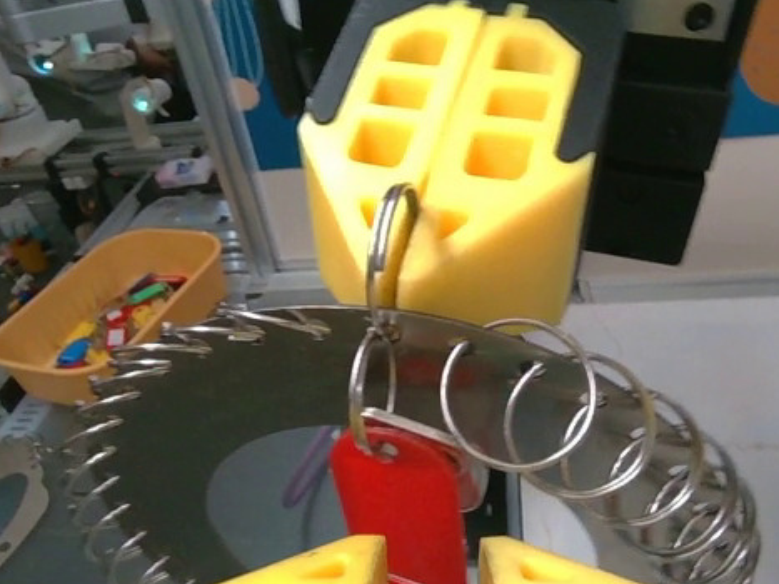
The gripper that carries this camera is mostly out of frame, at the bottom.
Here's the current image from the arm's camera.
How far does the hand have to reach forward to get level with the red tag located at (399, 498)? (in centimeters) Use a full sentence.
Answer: Measured along the approach axis, the fingertips are short of the red tag located at (399, 498) by 1.4 cm.
